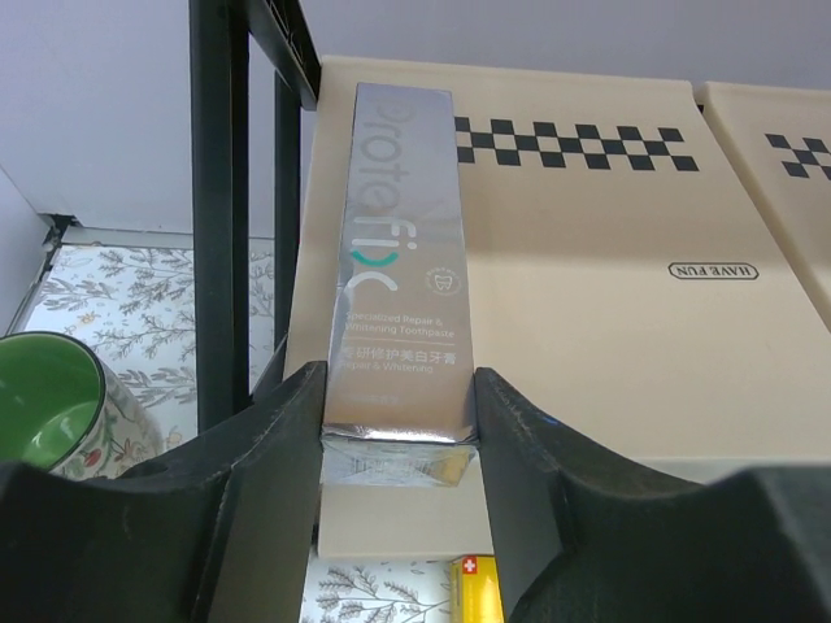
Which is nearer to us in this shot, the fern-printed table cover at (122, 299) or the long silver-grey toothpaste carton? The long silver-grey toothpaste carton
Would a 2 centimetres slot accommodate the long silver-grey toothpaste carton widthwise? No
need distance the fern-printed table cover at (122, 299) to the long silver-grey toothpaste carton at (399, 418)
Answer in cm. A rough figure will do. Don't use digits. Forty-two centimetres
